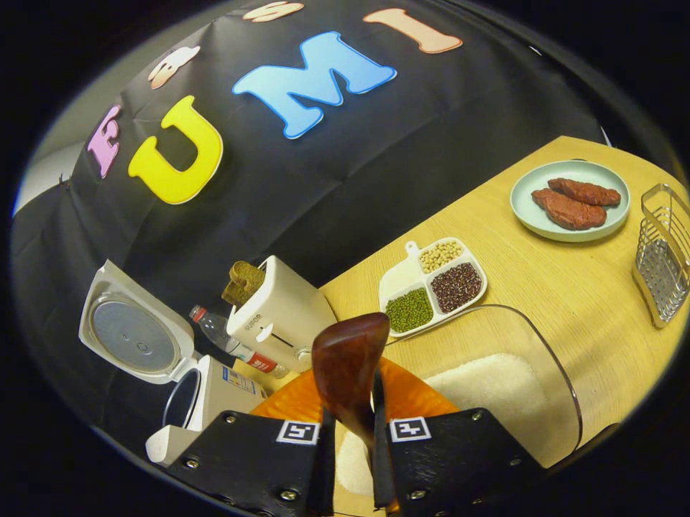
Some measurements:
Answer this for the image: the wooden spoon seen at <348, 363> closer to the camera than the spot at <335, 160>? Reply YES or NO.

YES

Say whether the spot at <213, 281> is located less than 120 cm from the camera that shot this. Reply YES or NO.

YES

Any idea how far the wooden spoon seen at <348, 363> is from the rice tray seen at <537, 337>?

Approx. 20.7 cm

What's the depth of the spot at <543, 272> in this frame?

Approx. 19.5 cm

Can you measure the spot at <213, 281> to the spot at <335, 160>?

Approx. 51.5 cm

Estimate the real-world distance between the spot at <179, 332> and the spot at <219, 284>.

Approx. 35.1 cm

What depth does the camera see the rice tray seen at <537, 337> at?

Approx. 15.3 cm

